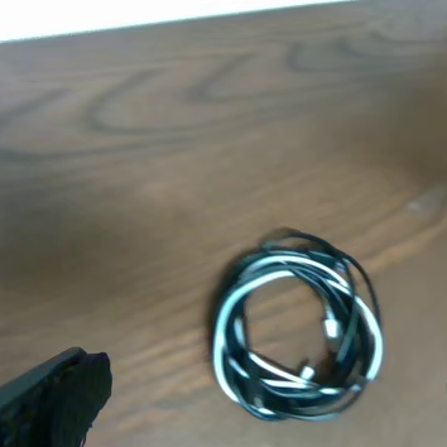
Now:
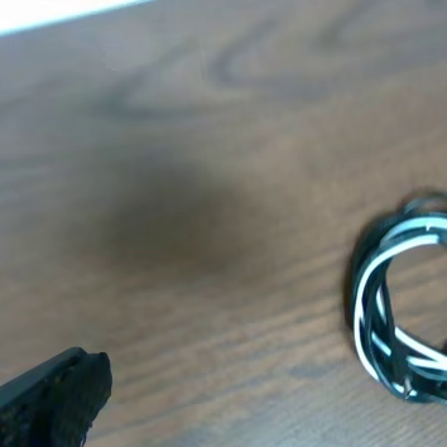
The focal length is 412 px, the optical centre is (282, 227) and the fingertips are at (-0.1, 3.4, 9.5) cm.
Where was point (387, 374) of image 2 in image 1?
[244, 397]
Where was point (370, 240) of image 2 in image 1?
[231, 276]
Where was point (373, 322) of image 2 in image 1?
[233, 351]
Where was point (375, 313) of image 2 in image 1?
[235, 342]
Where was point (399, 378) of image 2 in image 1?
[251, 399]
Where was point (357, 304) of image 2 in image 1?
[220, 335]
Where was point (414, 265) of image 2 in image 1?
[273, 296]
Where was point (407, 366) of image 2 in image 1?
[262, 388]
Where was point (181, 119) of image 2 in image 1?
[52, 160]
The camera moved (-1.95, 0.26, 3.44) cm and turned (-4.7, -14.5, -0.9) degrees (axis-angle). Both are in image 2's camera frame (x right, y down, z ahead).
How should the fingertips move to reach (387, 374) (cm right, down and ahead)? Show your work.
Match in image 1: (244, 397)
Lens distortion: small
Without the rotation = (244, 397) rotated by (4.7, 14.5, 0.9) degrees = (346, 360)
Shift in x = 346 - 387 = -41 px
Pixels from centre = 346 - 282 = 64 px
Depth = (focal length · move right - pixels from centre · move ahead) / shift = (412 · (-1.95) - 64 · 3.44) / (-41) = (-803.4 - 220.16) / (-41) = -1023.56 / (-41) = 25.0 cm
Right of the camera = (x - centre x) · depth / focal length = (387 - 282) · 25.0 / 412 = 6.4 cm
Down from the camera = (y - centre y) · depth / focal length = (374 - 227) · 25.0 / 412 = 8.9 cm
Offset = (right, down, depth) - fingertips = (6.4, 8.9, 25.0) - (-0.1, 3.4, 9.5) = (6.5, 5.5, 15.5) cm
If I closed now, would that point be between the fingertips? no
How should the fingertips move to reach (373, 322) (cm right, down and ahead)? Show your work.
Match in image 1: (233, 351)
Lens distortion: small
Without the rotation = (233, 351) rotated by (4.7, 14.5, 0.9) degrees = (336, 315)
Shift in x = 336 - 373 = -37 px
Pixels from centre = 336 - 282 = 54 px
Depth = (focal length · move right - pixels from centre · move ahead) / shift = (412 · (-1.95) - 54 · 3.44) / (-37) = (-803.4 - 185.76) / (-37) = -989.16 / (-37) = 26.7 cm
Right of the camera = (x - centre x) · depth / focal length = (373 - 282) · 26.7 / 412 = 5.9 cm
Down from the camera = (y - centre y) · depth / focal length = (322 - 227) · 26.7 / 412 = 6.2 cm
Offset = (right, down, depth) - fingertips = (5.9, 6.2, 26.7) - (-0.1, 3.4, 9.5) = (6.0, 2.8, 17.2) cm
If I closed now, would that point be between the fingertips? no
